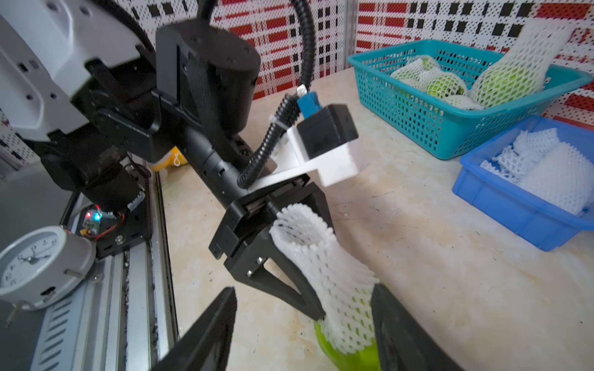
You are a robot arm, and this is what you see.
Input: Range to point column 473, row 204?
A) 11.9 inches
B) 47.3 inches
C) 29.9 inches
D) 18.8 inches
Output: A) 11.9 inches
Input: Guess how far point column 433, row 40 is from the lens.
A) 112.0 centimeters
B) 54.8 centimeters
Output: B) 54.8 centimeters
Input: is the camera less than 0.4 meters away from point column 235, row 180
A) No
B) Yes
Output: B) Yes
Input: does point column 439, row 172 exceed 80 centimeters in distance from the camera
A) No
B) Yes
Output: A) No
